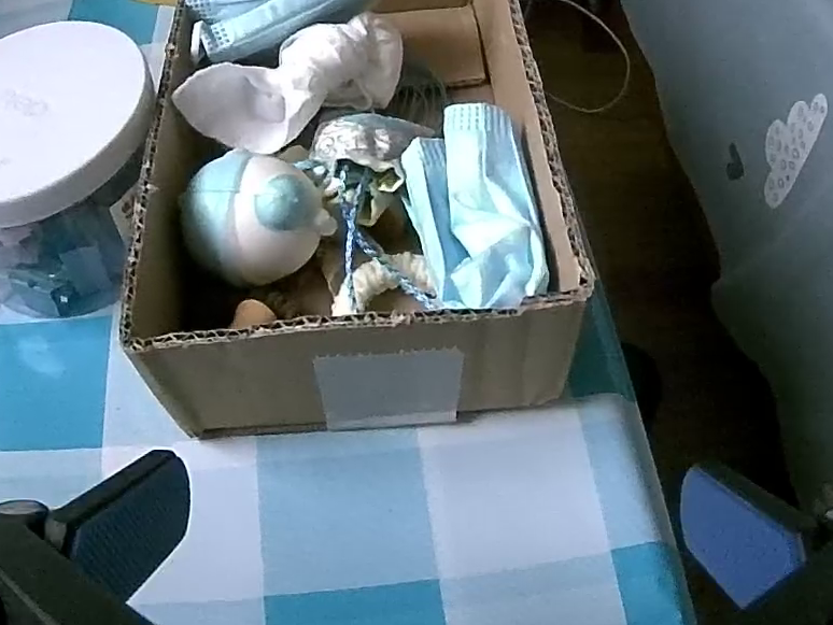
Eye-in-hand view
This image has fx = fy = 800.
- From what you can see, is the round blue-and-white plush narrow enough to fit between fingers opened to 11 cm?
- yes
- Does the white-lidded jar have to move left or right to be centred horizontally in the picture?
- right
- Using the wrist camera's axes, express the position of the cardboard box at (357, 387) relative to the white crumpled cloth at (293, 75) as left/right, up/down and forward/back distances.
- right 3 cm, down 11 cm, back 5 cm
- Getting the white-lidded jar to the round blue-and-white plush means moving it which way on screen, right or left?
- right
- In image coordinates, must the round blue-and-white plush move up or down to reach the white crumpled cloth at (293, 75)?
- up
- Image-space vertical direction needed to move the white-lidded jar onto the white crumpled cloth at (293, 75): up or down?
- up
